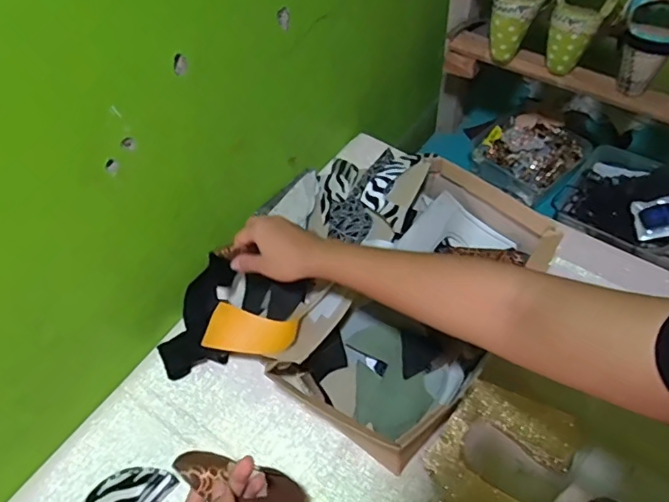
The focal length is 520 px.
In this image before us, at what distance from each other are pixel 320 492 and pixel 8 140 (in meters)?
0.446

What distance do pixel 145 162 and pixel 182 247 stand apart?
137 mm

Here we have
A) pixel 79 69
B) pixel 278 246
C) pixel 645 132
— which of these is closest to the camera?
pixel 79 69

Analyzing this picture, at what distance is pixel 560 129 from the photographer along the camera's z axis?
3.067 feet

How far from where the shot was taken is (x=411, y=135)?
1021 millimetres

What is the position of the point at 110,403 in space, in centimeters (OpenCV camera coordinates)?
(-26.9, 18.4, 63.4)

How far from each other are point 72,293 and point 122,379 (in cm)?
17.5

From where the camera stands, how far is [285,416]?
2.010 ft

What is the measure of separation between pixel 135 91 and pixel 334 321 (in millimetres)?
311

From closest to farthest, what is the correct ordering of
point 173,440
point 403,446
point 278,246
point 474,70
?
point 403,446
point 278,246
point 173,440
point 474,70

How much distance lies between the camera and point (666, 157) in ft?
3.413

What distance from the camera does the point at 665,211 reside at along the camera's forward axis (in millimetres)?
803

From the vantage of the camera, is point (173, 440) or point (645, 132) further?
point (645, 132)

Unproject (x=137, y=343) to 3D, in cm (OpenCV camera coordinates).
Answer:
(-23.7, 11.1, 63.1)

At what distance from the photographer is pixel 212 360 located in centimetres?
64.9

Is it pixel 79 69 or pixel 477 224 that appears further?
pixel 477 224

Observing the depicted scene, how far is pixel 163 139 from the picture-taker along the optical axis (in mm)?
528

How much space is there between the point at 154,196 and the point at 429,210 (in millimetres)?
326

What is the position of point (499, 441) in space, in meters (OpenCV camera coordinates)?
(0.181, 0.209, 0.574)

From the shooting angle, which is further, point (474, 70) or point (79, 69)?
point (474, 70)

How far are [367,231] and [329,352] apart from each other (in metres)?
0.156

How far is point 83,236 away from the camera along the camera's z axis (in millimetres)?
479

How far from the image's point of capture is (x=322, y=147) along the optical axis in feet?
2.865
